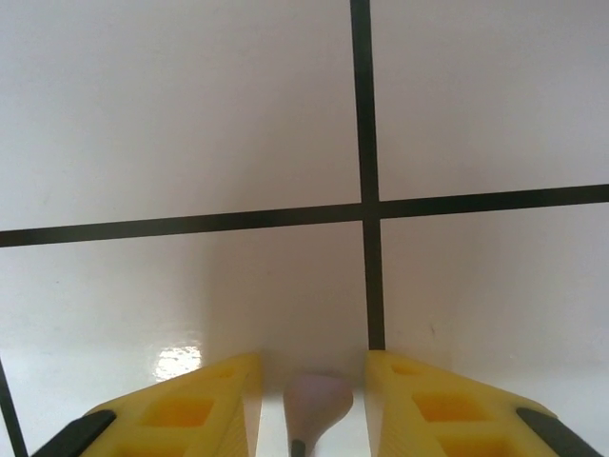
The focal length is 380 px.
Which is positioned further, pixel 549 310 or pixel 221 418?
pixel 549 310

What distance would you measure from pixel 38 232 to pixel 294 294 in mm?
63

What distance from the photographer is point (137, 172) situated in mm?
84

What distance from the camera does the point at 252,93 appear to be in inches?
3.12

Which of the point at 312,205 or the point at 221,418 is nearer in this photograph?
the point at 221,418

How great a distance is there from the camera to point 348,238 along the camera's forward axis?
0.085 metres

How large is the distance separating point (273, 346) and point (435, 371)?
0.125 feet

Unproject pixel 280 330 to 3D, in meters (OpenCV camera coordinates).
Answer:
(-0.006, 0.024, 0.092)

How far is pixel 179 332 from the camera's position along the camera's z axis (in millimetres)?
93

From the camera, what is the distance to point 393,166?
0.081m

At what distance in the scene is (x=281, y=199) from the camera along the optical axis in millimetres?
84

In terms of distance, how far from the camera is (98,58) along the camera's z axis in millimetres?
79

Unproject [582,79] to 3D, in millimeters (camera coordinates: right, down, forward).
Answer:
(57, -31, 76)

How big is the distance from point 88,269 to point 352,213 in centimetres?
6.5

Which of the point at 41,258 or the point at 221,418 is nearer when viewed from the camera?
the point at 221,418

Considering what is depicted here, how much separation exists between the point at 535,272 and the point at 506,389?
0.031m

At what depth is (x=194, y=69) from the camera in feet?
0.258

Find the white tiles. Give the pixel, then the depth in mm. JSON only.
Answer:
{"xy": [190, 114], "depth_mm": 81}
